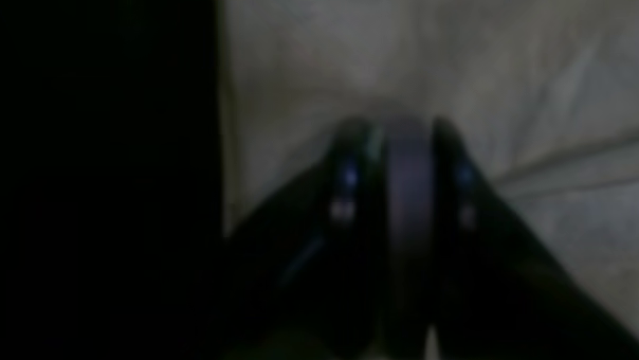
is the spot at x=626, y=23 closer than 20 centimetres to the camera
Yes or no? yes
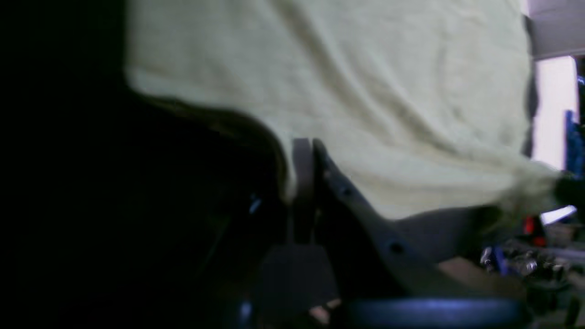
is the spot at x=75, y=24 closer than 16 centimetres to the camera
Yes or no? yes
